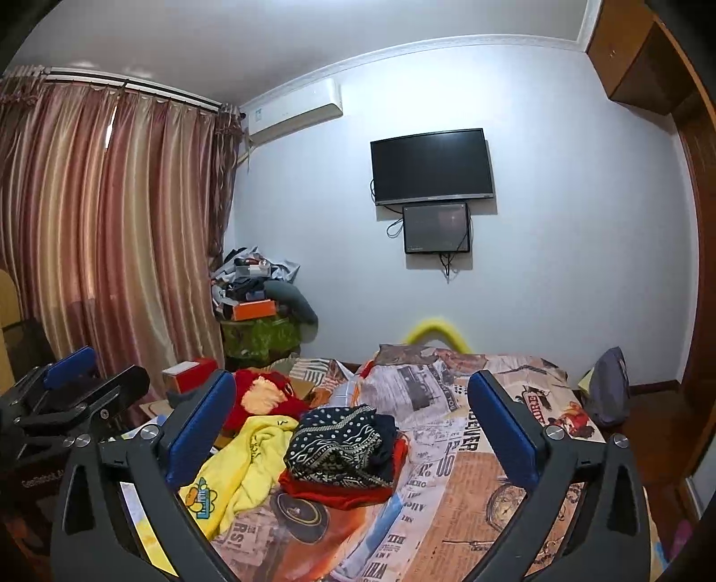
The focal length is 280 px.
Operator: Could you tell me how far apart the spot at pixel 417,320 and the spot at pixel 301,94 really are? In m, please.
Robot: around 1.85 meters
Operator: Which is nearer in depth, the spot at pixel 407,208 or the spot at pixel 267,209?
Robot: the spot at pixel 407,208
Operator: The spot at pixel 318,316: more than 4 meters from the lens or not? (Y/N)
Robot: N
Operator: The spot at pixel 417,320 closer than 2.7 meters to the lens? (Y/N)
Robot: Y
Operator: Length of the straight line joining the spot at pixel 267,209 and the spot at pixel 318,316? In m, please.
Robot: around 0.96 meters
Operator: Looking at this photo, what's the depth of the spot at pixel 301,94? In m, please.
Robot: around 1.65 meters
